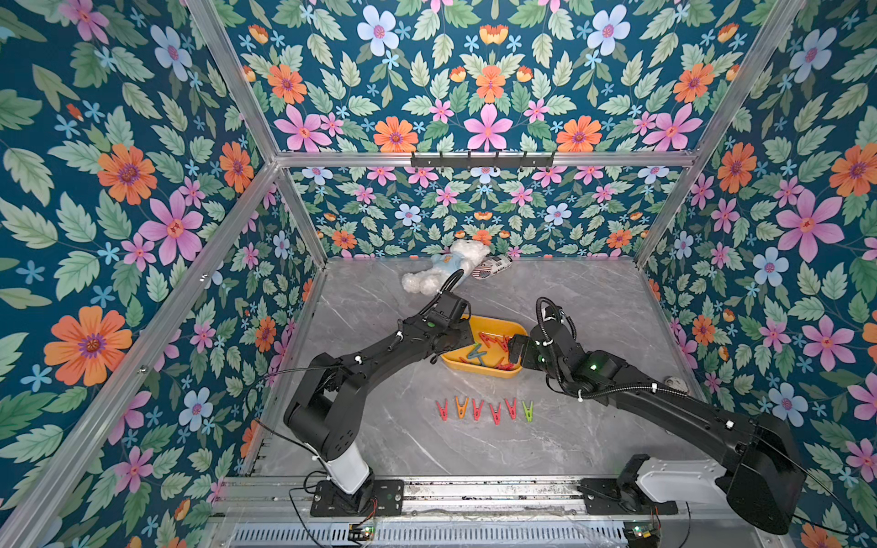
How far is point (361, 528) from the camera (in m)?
0.724
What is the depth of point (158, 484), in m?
0.622
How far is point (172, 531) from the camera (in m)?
0.646
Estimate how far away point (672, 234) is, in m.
1.093
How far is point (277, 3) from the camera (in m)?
0.696
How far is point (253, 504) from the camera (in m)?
0.748
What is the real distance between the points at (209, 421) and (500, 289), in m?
0.848
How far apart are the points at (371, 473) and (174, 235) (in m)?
0.609
